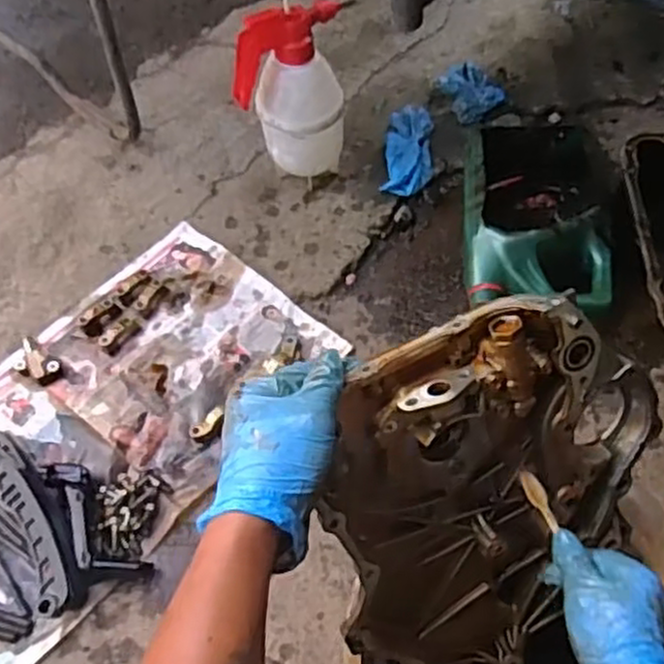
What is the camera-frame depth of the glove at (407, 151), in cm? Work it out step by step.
Edge pixels: (412, 105), (406, 199)
True size across the line of sight ≈ 14.2 cm
Size in the image = √((412 − 406)² + (199 − 105)²) = 94 px
Focal length ≈ 750 px
Distance = focal length × true size ÷ size in the image = 750 × 14.2 ÷ 94 = 113.3 cm
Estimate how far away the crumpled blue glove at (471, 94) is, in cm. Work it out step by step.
Edge pixels: (455, 65), (490, 119)
True size across the line of sight ≈ 10.2 cm
Size in the image = √((490 − 455)² + (119 − 65)²) = 64 px
Distance = focal length × true size ÷ size in the image = 750 × 10.2 ÷ 64 = 119.5 cm
